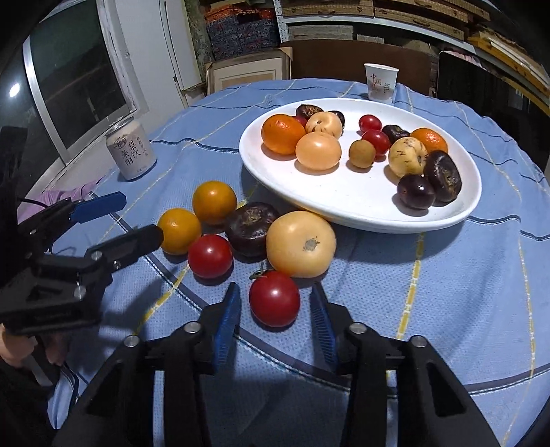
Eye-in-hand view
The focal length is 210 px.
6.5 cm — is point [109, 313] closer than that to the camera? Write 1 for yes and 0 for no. 0
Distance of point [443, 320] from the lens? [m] The depth of point [443, 320] is 0.099 m.
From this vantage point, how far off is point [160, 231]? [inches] In camera coordinates, point [160, 231] has a depth of 4.8 in.
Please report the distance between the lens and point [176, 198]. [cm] The camera is separated from point [176, 198] by 20.9 cm.
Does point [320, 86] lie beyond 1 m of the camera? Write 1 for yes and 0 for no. 0
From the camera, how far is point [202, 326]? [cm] The camera is separated from point [202, 326] by 7.9 cm.
